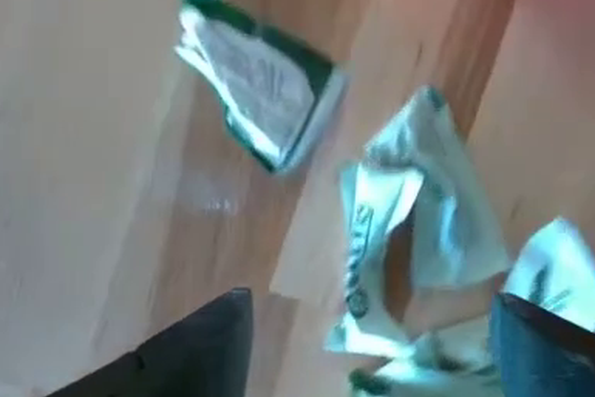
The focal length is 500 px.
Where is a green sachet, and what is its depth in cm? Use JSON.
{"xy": [277, 82], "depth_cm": 13.9}
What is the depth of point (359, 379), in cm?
15.7
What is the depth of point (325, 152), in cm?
15.0
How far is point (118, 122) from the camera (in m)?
0.14
